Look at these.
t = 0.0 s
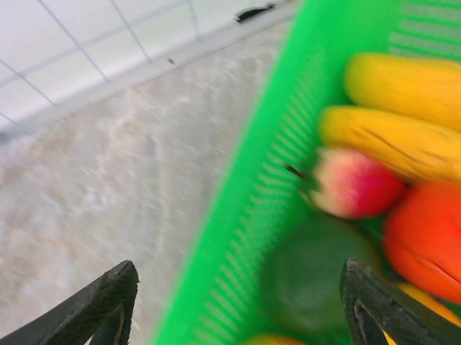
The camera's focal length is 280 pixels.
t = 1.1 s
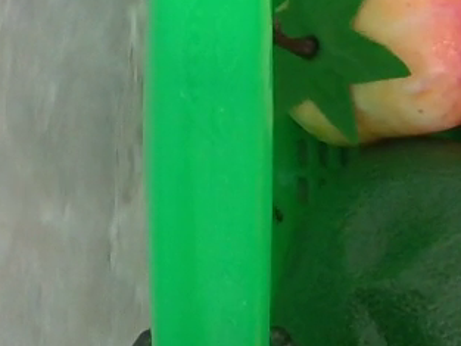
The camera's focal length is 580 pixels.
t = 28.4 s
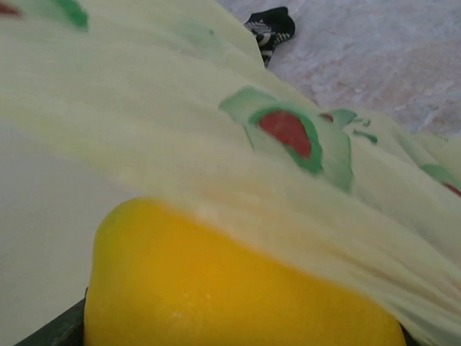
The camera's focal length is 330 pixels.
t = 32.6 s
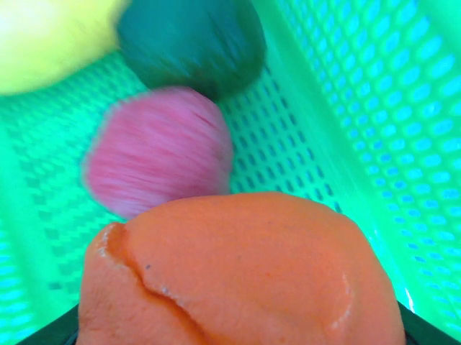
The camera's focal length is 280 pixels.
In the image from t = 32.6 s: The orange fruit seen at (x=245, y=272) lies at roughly 2 inches from the camera.
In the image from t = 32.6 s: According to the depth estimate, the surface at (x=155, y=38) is 5 inches from the camera.
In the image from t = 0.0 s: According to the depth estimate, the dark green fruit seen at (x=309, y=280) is 6 inches from the camera.
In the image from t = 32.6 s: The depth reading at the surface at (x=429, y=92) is 4 inches.
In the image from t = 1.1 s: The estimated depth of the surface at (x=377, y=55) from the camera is 5 inches.
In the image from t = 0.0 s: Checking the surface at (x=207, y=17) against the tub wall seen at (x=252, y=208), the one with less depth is the tub wall seen at (x=252, y=208).
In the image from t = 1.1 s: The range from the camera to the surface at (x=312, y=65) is 5 inches.
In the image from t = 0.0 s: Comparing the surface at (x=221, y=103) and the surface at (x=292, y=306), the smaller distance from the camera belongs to the surface at (x=292, y=306).
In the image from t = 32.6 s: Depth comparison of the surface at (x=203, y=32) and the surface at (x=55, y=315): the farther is the surface at (x=55, y=315).
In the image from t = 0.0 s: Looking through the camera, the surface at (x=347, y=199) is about 7 inches away.
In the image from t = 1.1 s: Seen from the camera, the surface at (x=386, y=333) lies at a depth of 4 inches.
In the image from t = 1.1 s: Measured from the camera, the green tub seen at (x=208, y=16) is 3 inches away.
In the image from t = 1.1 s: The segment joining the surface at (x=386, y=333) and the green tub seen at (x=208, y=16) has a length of 3 inches.
